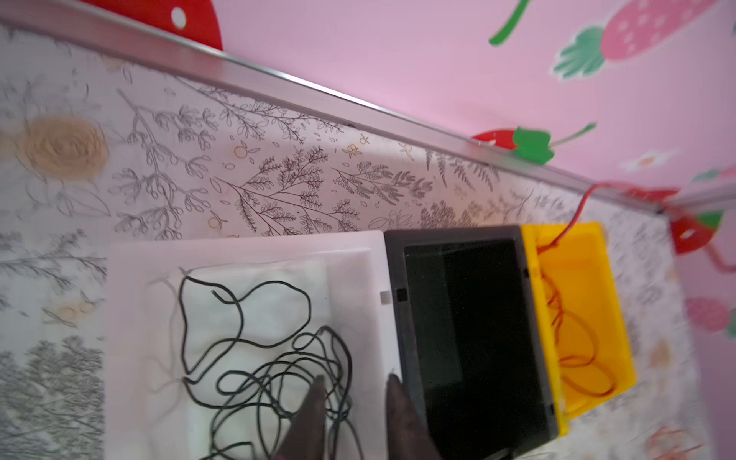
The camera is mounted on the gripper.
Question: The yellow bin located at x=573, y=264 sideways from the fingers: how far? [m] Round it.
Answer: Around 0.22 metres right.

Question: What forward advance puts the fingertips level with the yellow bin located at x=573, y=264? [m] Round it.
Answer: That'd be 0.16 metres.

